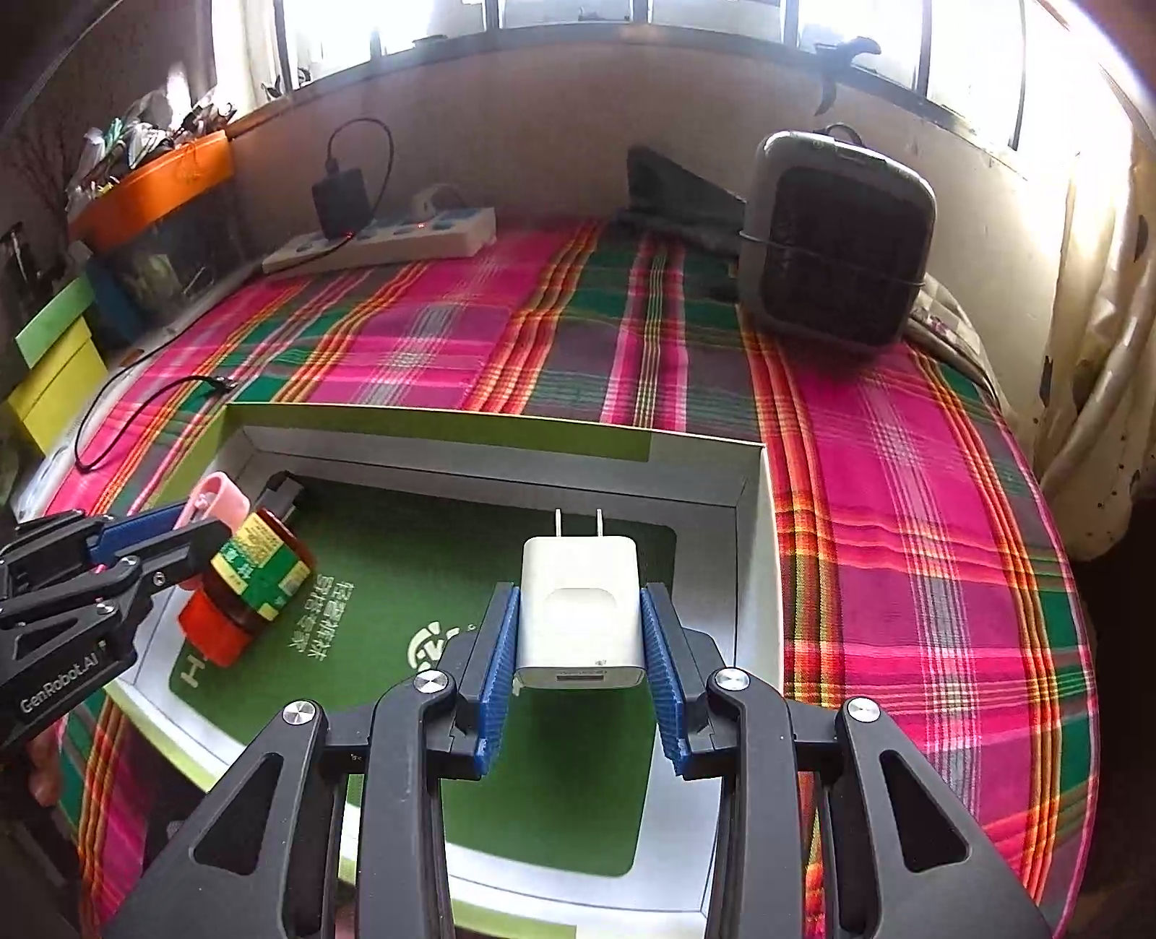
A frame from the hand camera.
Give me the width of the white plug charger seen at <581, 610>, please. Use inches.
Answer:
1.2
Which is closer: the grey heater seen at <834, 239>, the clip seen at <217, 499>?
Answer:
clip
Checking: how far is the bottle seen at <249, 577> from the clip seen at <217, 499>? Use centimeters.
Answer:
4.0
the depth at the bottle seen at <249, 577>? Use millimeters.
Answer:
117
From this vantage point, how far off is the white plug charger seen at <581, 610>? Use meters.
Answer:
0.112
